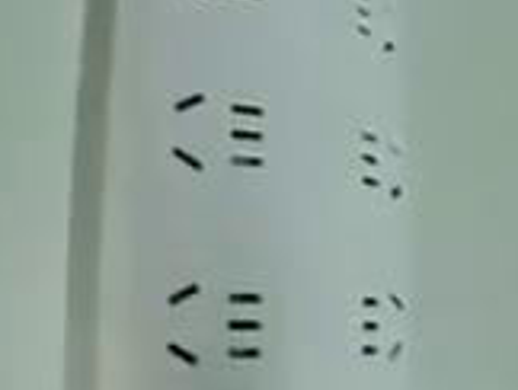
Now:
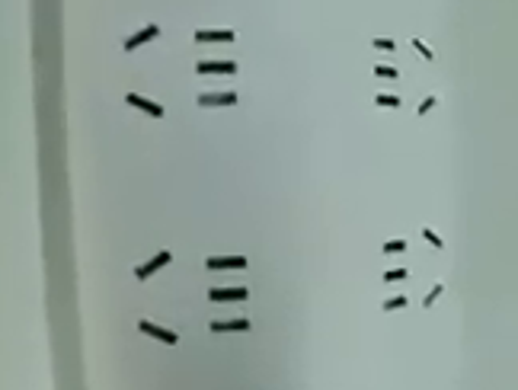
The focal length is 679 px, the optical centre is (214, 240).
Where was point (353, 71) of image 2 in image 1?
[346, 154]
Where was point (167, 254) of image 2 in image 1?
[196, 286]
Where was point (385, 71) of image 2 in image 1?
[368, 158]
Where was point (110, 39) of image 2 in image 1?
[163, 101]
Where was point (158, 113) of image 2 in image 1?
[197, 167]
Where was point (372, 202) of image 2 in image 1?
[355, 263]
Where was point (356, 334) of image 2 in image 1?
[340, 373]
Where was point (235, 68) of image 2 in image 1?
[260, 138]
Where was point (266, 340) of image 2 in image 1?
[272, 369]
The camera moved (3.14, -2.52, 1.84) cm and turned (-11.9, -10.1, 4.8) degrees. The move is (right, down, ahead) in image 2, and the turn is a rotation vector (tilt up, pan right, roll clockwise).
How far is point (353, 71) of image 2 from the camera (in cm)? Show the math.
Match in image 1: (346, 154)
Lens distortion: too large to triangulate
Estimated depth ≈ 13.6 cm
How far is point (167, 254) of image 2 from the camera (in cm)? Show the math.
Match in image 1: (196, 286)
Lens distortion: small
With the camera's turn undone = (196, 286) rotated by (11.9, 10.1, -4.8) degrees = (315, 140)
Parallax in x = 315 - 167 = 148 px
Pixels from centre = 315 - 214 = 101 px
Depth = (focal length · move right - pixels from centre · move ahead) / parallax = (679 · 3.14 - 101 · 1.84) / 148 = (2132.06 - 185.84) / 148 = 1946.22 / 148 = 13.2 cm
